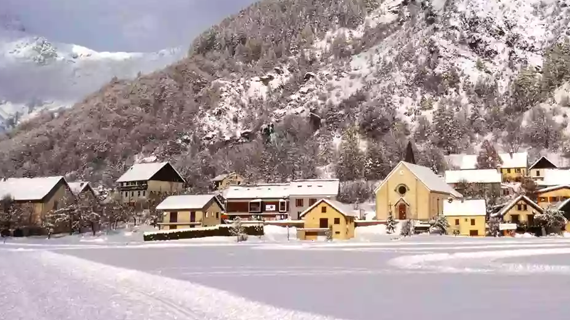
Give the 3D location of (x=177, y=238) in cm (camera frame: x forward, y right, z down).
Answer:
(7439, -1280, 939)

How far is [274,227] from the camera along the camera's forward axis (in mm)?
79923

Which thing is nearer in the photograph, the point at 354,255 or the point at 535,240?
the point at 354,255

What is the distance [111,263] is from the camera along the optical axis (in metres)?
38.4

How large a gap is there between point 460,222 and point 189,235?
3229 centimetres

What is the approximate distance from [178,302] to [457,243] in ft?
125

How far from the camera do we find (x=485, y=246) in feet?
161

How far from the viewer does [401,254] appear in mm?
42201

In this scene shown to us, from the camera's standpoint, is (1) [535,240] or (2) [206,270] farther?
(1) [535,240]

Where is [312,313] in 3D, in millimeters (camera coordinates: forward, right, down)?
(16190, 739, 3984)

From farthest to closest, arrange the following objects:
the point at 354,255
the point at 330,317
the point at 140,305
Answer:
1. the point at 354,255
2. the point at 140,305
3. the point at 330,317

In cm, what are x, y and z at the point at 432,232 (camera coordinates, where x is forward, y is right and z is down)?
(7328, 1765, 861)

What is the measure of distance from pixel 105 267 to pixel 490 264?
20.8 metres

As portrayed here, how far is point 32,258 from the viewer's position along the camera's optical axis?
45.3 metres

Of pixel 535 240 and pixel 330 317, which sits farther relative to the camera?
pixel 535 240

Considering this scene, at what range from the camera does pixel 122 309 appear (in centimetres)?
1863

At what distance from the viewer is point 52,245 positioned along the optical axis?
70897 millimetres

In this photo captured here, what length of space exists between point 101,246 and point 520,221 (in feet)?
157

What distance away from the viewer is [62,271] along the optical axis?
33251 mm

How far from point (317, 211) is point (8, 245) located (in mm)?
36641

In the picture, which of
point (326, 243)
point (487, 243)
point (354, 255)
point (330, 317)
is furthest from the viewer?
point (326, 243)

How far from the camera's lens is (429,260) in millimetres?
36224

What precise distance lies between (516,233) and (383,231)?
1558 centimetres
